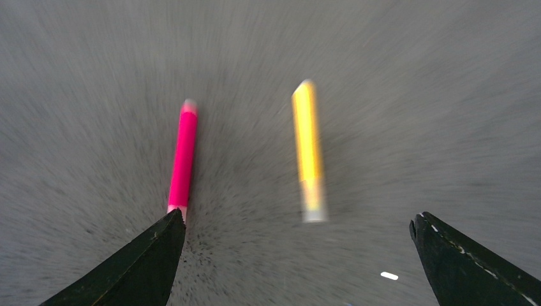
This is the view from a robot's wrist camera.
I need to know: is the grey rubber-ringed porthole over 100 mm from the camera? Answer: No grey rubber-ringed porthole in this image.
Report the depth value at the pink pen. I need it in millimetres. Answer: 177 mm.
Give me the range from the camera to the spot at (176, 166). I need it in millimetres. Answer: 174 mm.
